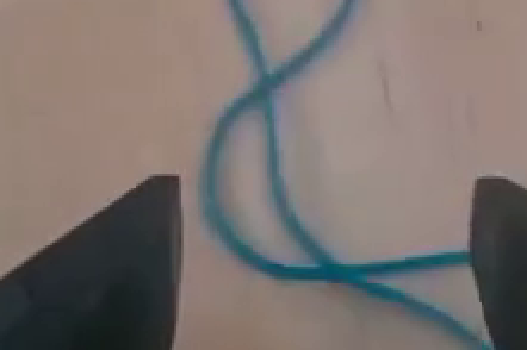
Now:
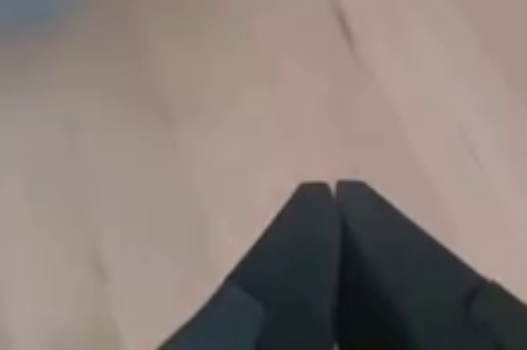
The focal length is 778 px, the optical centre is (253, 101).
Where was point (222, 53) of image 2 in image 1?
out of view
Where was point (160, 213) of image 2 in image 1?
out of view
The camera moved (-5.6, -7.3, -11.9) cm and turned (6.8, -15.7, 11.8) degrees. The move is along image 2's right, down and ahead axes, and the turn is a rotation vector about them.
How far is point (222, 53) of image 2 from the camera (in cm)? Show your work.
Same point in image 1: out of view, so can't triangulate
Depth by eye ≈ 36.1 cm
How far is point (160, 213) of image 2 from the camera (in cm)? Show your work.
Same point in image 1: out of view, so can't triangulate
Depth by eye ≈ 33.4 cm
